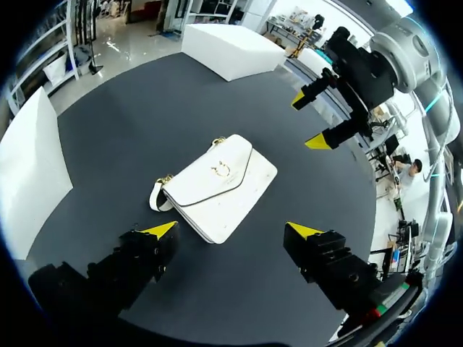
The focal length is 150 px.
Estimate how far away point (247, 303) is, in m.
0.24
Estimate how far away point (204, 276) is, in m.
0.24
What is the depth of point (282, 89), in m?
0.62
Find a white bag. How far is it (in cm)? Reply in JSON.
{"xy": [216, 186], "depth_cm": 26.1}
